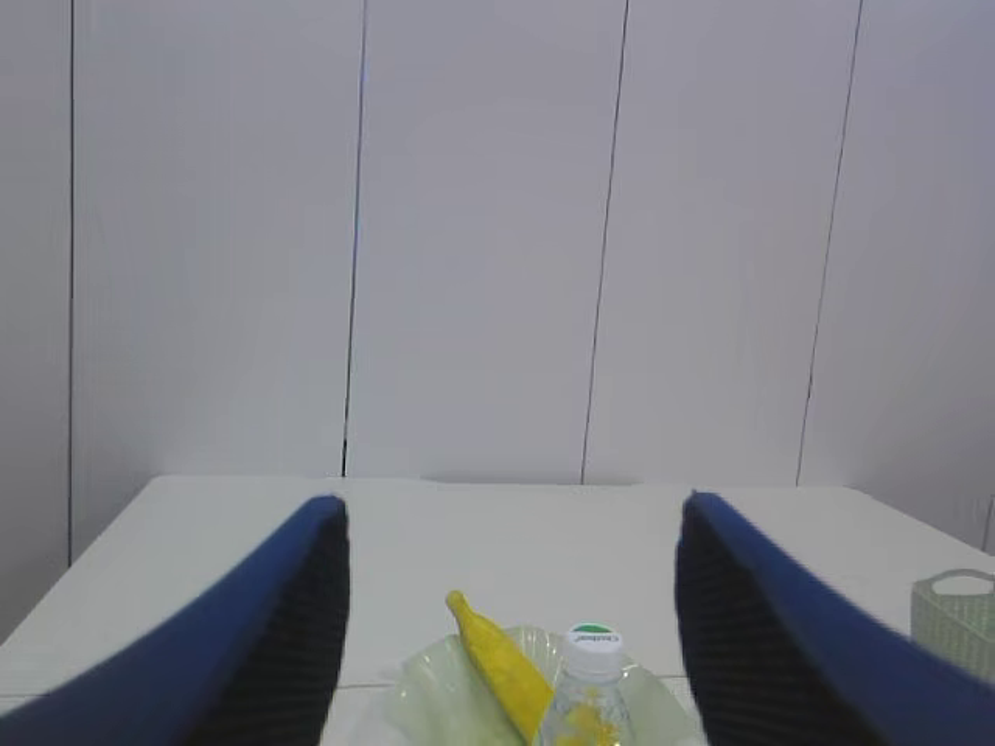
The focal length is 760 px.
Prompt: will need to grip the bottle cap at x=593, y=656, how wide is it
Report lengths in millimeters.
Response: Maybe 29 mm.

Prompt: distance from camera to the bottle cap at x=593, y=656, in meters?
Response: Around 0.389 m.

